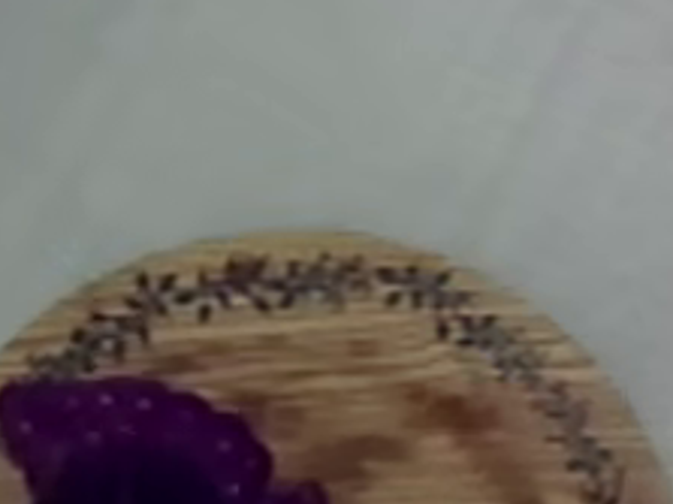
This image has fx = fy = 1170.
The distance of the board near 529,396 from pixel 553,1 is about 19 cm.
From the viewpoint of this photo, the board near 529,396 is 46 cm away.
The camera depth at pixel 34,13 is 54 cm.
The distance of pixel 46,182 from pixel 230,146 is about 8 cm.
From where the picture was taken, pixel 46,182 is about 51 cm away.
The 3D distance between pixel 342,466 and pixel 221,351 comes to 7 cm.
The real-world distance between pixel 532,170 and pixel 34,13 is approximately 25 cm.
In this image, the depth of pixel 230,146 is roughly 51 cm.
